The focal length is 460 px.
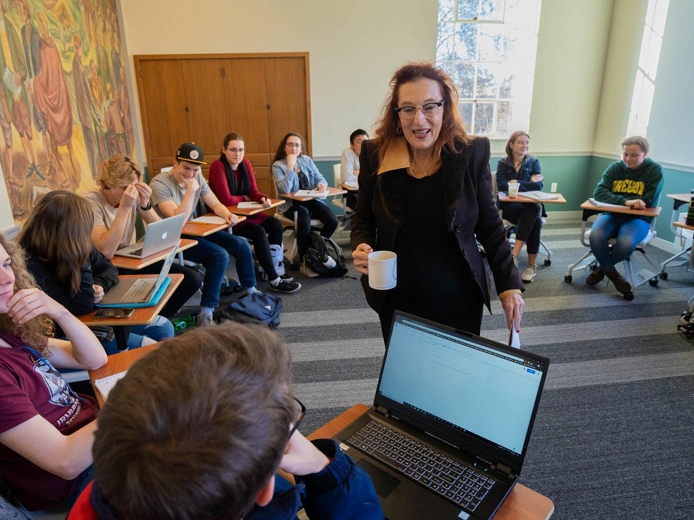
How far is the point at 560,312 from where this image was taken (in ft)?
12.2

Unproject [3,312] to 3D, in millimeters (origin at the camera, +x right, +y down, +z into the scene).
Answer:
(-980, 151, 1269)

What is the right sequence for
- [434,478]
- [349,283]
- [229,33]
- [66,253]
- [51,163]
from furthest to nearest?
[229,33], [349,283], [51,163], [66,253], [434,478]

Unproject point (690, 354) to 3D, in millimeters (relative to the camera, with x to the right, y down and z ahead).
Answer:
(2236, 622, 3027)

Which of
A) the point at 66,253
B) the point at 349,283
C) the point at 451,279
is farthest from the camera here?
the point at 349,283

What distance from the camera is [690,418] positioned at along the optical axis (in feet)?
7.86

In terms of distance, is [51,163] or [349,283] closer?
[51,163]

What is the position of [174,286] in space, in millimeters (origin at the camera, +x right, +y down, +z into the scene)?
(-869, 133, 2270)

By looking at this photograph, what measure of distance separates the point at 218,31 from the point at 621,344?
18.0ft

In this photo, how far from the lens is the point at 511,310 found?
4.67ft

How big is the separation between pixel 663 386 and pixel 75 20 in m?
5.41

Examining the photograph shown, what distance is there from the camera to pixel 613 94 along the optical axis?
6050 mm

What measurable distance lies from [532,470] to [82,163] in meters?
4.28

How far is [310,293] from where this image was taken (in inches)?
166

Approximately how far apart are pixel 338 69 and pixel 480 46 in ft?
6.36

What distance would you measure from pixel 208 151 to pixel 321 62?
1899 millimetres

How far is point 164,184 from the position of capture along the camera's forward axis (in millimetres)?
3731

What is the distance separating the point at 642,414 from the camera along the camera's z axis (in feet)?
8.01

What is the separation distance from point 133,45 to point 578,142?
602 cm

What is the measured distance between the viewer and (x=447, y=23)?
19.9 feet

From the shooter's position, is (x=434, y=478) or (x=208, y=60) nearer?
(x=434, y=478)

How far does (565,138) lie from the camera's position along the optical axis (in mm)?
6408

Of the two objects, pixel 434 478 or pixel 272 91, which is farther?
pixel 272 91
